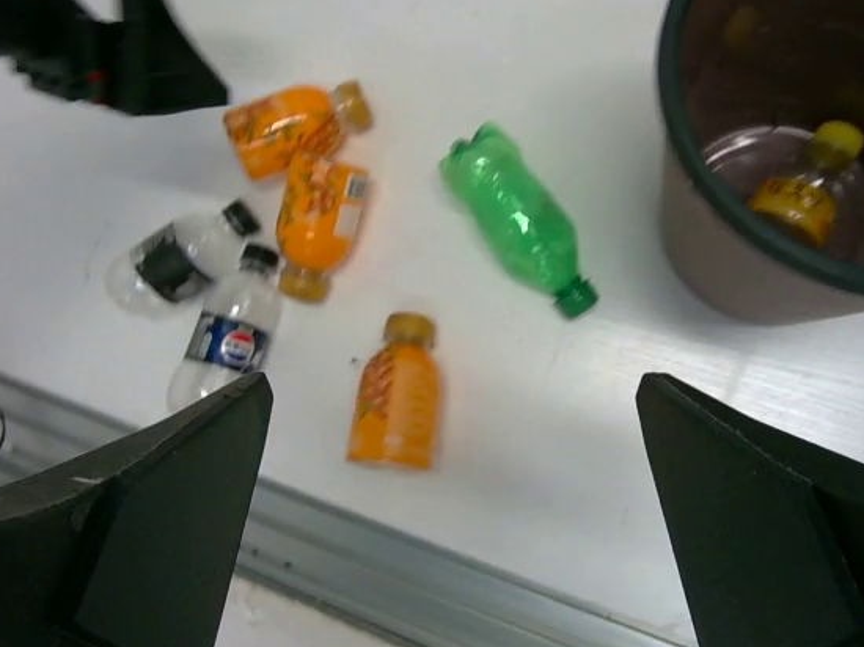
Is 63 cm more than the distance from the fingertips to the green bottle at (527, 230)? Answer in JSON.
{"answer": true}

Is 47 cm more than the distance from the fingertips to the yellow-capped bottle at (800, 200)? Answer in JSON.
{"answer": true}

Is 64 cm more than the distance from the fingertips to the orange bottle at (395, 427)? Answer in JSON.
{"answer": true}

